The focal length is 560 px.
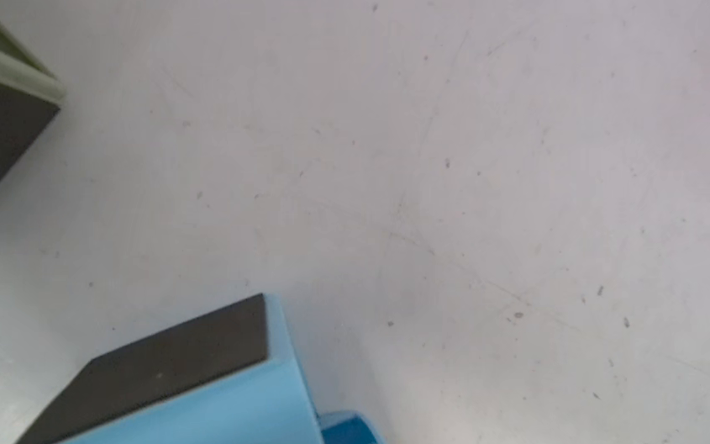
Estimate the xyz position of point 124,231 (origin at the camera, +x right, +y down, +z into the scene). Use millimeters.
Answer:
(-50, 2, 117)

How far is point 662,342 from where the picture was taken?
14.8 cm

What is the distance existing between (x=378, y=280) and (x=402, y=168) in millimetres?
24

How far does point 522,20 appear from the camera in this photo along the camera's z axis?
0.13 m

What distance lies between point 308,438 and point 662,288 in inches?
4.21

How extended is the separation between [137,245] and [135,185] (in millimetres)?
12

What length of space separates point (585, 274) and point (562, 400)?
0.03m

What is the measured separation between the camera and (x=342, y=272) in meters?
0.13

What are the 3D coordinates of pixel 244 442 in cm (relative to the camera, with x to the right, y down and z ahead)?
(-1.5, 2.7, 7.2)

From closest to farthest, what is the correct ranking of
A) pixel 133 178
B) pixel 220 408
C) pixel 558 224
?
1. pixel 220 408
2. pixel 133 178
3. pixel 558 224

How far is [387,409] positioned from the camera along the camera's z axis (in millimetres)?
134

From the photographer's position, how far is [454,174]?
13.2 cm

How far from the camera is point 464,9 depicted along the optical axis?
12.8 centimetres

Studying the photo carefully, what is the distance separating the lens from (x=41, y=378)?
0.12 metres

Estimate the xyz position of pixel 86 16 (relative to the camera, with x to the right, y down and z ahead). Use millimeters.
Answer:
(-55, -39, 111)

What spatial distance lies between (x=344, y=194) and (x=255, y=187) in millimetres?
20

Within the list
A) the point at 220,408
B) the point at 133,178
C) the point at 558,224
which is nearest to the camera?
the point at 220,408

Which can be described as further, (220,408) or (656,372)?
(656,372)

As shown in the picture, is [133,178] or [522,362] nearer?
[133,178]

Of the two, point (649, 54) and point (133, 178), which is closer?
point (133, 178)

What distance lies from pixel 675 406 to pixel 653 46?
82mm

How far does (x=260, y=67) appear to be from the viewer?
12.0cm

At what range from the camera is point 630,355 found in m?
0.15
